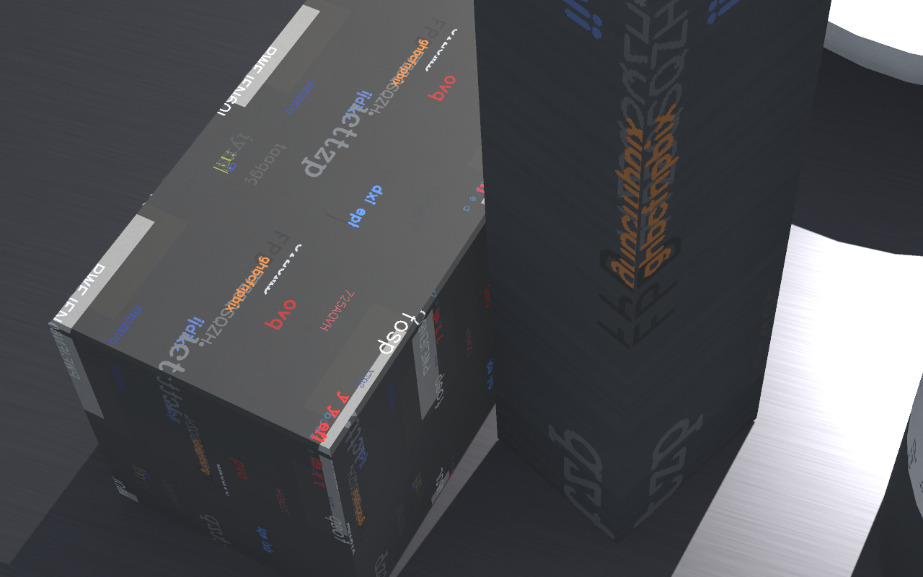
A string stretched from point (333, 534) to point (921, 380) would measure 12.1 centimeters.
Point (170, 456) appears at a camera distance of 37.3 centimeters.
The distance from point (308, 195) to point (427, 249) is 2.8 centimeters.
Point (333, 534) appears at a camera distance of 36.0 centimeters.
Relative to the camera, point (921, 380) sits at a depth of 35.3 centimeters.
